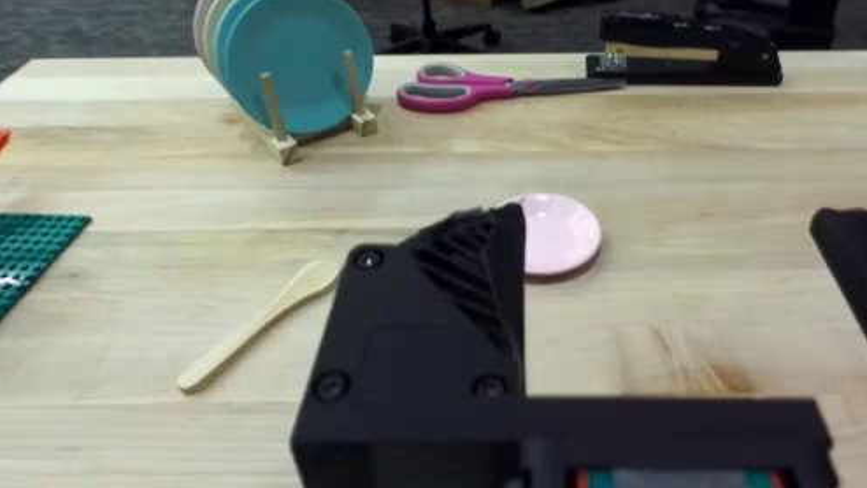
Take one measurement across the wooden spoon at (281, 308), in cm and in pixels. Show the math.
Physical size ≈ 11.1 cm
Edge pixels: (185, 392), (335, 262)
Apparent size = √((335 - 185)² + (392 - 262)²) = 198 px
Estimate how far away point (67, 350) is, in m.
0.359
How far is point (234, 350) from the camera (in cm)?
35.5
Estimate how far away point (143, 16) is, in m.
2.741
